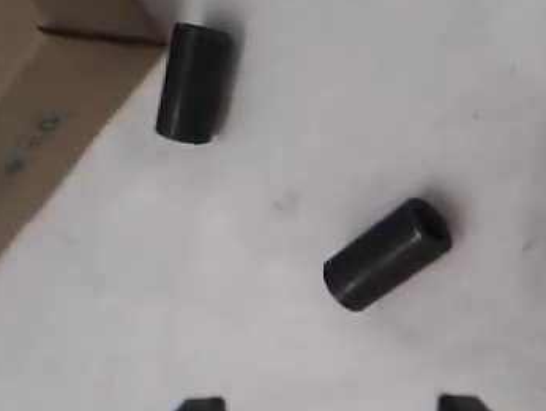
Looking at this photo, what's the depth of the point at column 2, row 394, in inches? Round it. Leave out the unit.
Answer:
13
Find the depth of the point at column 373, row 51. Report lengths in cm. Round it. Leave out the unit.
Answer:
21
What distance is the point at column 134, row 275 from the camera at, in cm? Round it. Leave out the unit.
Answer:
27
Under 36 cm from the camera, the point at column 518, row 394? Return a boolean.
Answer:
True
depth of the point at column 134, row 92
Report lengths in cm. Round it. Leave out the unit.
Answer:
26
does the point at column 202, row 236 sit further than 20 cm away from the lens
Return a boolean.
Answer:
True
